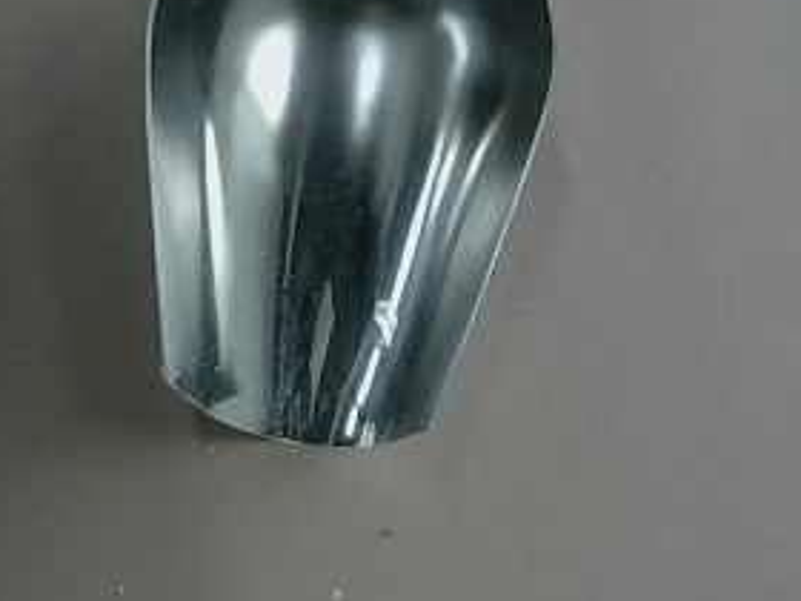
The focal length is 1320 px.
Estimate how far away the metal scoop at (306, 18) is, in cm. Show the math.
Real size ≈ 9.4 cm
Opposite edges: (150, 18), (547, 18)
Size in pixels = 547 − 150 = 397 px
Depth = focal length × real size ÷ size in pixels = 1320 × 9.4 ÷ 397 = 31.3 cm
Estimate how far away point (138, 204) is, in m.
0.35
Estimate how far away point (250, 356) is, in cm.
33.1
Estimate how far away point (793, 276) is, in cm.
34.7
